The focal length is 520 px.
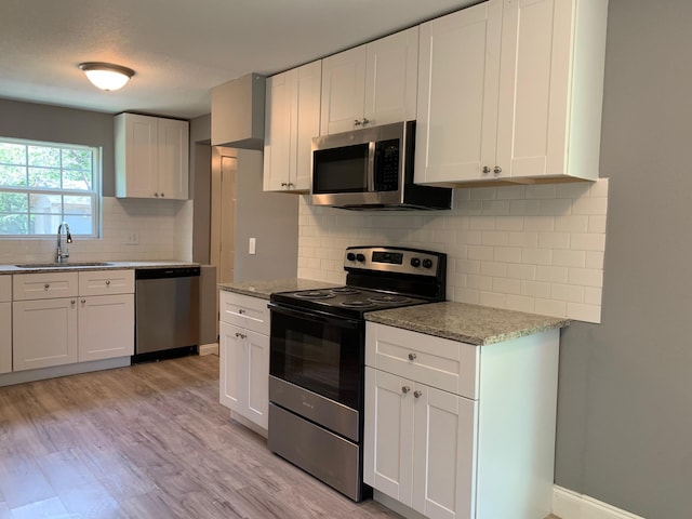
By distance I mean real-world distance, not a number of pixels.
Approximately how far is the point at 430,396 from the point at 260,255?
2455 mm

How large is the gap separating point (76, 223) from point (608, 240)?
4.52 m

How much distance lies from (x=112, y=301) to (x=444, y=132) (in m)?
3.32

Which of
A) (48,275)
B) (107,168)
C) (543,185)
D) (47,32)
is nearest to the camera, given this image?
(543,185)

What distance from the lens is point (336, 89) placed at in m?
2.96

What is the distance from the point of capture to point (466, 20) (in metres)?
2.29

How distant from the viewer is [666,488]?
79.7 inches

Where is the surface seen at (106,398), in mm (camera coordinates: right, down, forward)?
(-1735, 1007, 3754)

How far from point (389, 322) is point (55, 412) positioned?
8.49ft

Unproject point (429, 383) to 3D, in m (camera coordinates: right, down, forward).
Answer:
(0.33, 0.49, 2.04)

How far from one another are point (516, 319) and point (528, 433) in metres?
0.47

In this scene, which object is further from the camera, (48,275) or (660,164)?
(48,275)

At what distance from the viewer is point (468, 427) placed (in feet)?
6.26

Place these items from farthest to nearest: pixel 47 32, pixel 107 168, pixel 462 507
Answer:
pixel 107 168
pixel 47 32
pixel 462 507

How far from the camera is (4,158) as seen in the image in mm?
4449

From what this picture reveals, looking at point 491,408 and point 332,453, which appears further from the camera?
point 332,453

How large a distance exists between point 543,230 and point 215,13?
1859 millimetres

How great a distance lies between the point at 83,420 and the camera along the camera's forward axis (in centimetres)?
334

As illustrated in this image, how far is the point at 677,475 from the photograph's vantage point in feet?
6.55

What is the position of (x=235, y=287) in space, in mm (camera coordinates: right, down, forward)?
(-684, 170, 3195)

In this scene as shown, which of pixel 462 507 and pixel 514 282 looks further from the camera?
pixel 514 282

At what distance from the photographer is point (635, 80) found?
6.78 ft

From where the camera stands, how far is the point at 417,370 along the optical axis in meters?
2.08
